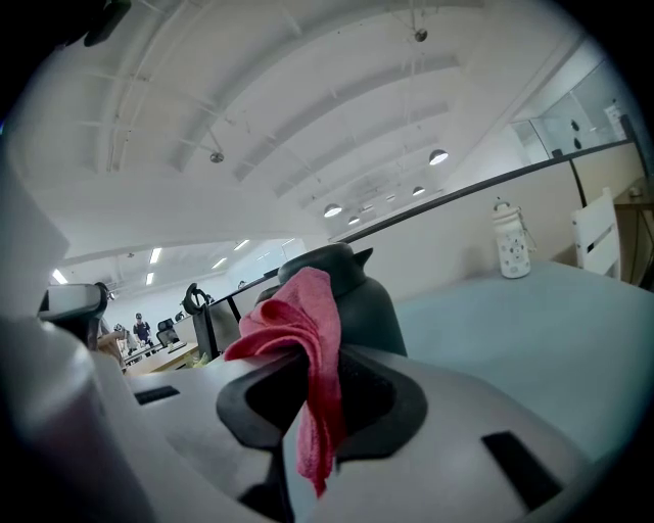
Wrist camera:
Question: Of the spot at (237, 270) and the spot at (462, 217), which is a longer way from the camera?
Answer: spot at (237, 270)

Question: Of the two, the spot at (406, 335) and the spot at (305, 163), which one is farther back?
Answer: spot at (305, 163)

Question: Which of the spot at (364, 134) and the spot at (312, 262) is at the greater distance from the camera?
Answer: spot at (364, 134)

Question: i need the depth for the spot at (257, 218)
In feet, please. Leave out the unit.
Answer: 11.5

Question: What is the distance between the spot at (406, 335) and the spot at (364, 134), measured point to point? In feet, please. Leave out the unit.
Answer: 14.8

